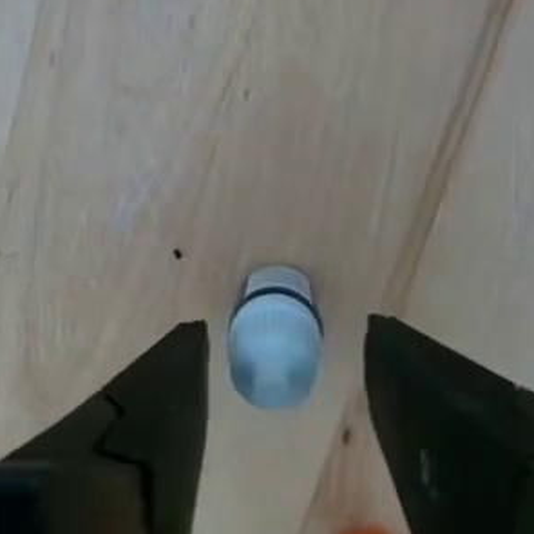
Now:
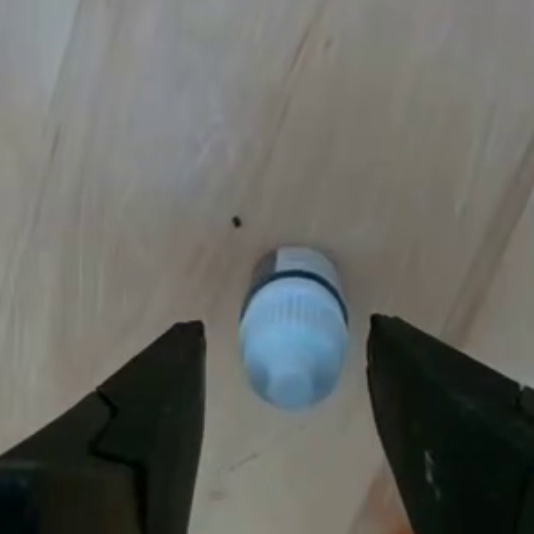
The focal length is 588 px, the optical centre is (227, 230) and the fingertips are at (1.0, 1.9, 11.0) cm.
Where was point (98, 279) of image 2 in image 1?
[56, 312]
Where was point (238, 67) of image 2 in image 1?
[168, 117]
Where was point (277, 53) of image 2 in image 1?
[203, 102]
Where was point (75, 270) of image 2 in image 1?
[35, 305]
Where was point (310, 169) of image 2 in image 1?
[239, 202]
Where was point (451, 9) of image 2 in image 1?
[353, 57]
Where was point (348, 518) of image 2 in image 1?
[299, 518]
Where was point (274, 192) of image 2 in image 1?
[208, 225]
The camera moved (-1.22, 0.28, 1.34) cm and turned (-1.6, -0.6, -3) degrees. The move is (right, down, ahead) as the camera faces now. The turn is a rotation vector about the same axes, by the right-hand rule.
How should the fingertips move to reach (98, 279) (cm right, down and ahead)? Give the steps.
In image 1: (56, 312)
Lens distortion: small
With the camera's turn undone = (56, 312) rotated by (1.6, 0.6, 3) degrees = (60, 286)
Parallax in x = 60 - 98 = -38 px
Pixels from centre = 60 - 227 = -167 px
Depth = (focal length * move right - pixels from centre * move ahead) / parallax = (588 * (-1.22) - (-167) * 1.34) / (-38) = (-717.36 - (-223.78)) / (-38) = -493.58 / (-38) = 13.0 cm
Right of the camera = (x - centre x) * depth / focal length = (98 - 227) * 13.0 / 588 = -2.9 cm
Down from the camera = (y - centre y) * depth / focal length = (279 - 230) * 13.0 / 588 = 1.1 cm
From the fingertips = (right, down, depth) - fingertips = (-2.9, 1.1, 13.0) - (1.0, 1.9, 11.0) = (-3.9, -0.8, 2.0) cm
Between the fingers? no
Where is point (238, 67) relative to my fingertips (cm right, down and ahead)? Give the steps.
In image 1: (168, 117)
Lens distortion: small
With the camera's turn undone = (168, 117) rotated by (1.6, 0.6, 3) degrees = (180, 97)
Parallax in x = 180 - 238 = -58 px
Pixels from centre = 180 - 227 = -47 px
Depth = (focal length * move right - pixels from centre * move ahead) / parallax = (588 * (-1.22) - (-47) * 1.34) / (-58) = (-717.36 - (-62.98)) / (-58) = -654.38 / (-58) = 11.3 cm
Right of the camera = (x - centre x) * depth / focal length = (238 - 227) * 11.3 / 588 = 0.2 cm
Down from the camera = (y - centre y) * depth / focal length = (67 - 230) * 11.3 / 588 = -3.1 cm
From the fingertips = (right, down, depth) - fingertips = (0.2, -3.1, 11.3) - (1.0, 1.9, 11.0) = (-0.8, -5.0, 0.3) cm
Between the fingers? no
